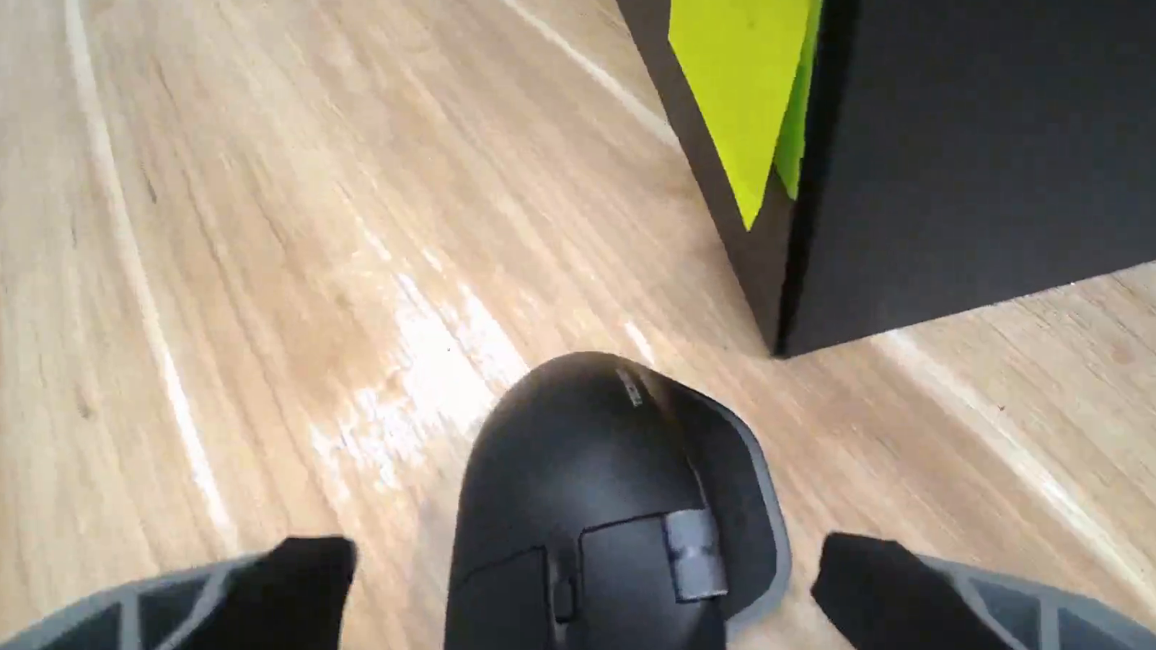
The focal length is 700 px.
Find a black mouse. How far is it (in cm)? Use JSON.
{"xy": [619, 522], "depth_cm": 13.7}
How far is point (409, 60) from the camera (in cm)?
30.3
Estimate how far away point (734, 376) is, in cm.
20.4
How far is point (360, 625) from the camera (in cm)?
18.0
